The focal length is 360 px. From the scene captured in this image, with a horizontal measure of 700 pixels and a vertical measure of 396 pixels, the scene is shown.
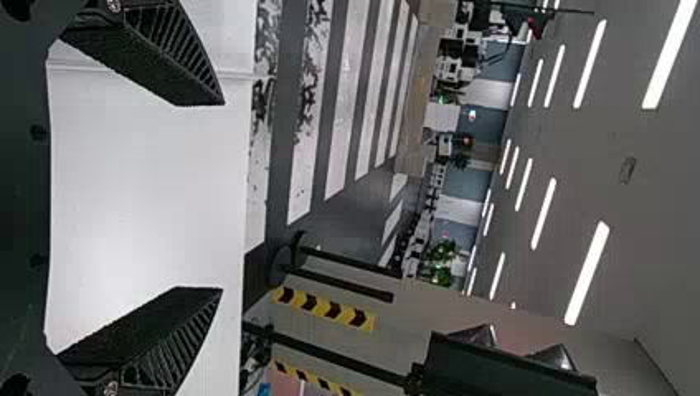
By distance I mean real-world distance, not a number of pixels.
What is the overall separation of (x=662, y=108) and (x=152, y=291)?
4089 millimetres

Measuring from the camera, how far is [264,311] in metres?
2.680

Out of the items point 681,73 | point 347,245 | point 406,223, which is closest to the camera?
point 681,73

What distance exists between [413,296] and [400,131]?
4.030 metres

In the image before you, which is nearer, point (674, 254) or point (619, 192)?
point (674, 254)

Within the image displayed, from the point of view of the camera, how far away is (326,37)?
2.612 m

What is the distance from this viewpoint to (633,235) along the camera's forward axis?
10.140ft

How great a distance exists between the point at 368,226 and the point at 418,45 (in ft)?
10.613

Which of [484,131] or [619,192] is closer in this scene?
[619,192]

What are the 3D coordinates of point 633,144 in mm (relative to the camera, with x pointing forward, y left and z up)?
(3464, -2763, 509)

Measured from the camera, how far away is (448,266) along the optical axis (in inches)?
422.17

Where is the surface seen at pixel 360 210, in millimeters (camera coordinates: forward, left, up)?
(4906, -143, -192)

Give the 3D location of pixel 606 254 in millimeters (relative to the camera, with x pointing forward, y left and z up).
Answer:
(3493, -2525, -578)

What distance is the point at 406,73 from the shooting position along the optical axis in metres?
5.830

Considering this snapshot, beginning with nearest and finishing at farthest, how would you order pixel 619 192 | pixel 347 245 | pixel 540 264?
pixel 619 192
pixel 347 245
pixel 540 264

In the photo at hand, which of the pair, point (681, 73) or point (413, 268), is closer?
point (681, 73)

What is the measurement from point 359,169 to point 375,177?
102.4 centimetres

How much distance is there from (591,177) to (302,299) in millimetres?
3820

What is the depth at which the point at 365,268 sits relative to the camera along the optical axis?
2.879 meters

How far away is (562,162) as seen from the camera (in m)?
5.659

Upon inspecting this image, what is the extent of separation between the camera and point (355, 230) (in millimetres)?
4875

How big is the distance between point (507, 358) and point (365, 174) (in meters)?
3.306

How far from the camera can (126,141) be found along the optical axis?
405 mm
